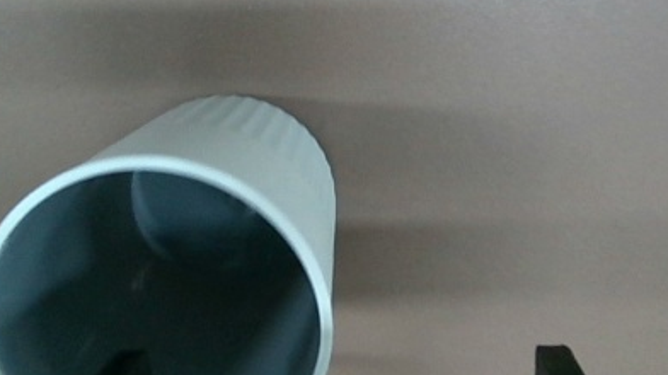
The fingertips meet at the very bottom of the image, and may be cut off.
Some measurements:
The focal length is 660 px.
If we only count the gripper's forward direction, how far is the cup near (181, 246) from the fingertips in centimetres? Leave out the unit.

8.0

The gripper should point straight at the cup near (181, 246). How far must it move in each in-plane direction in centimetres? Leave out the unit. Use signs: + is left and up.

(6.4, 0.4)

